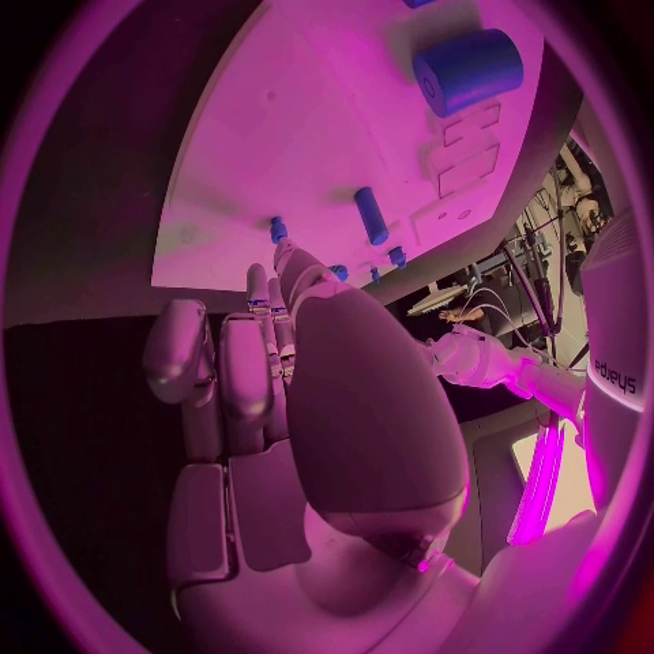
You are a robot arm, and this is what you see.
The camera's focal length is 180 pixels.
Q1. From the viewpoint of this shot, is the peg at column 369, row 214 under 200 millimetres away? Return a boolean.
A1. True

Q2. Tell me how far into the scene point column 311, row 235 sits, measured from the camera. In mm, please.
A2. 191 millimetres

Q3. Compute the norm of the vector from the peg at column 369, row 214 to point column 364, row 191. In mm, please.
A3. 21 millimetres

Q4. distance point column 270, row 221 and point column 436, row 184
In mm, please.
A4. 156 millimetres

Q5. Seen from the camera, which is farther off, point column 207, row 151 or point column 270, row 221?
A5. Point column 270, row 221

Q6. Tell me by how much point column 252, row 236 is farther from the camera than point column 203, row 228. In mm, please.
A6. 35 millimetres

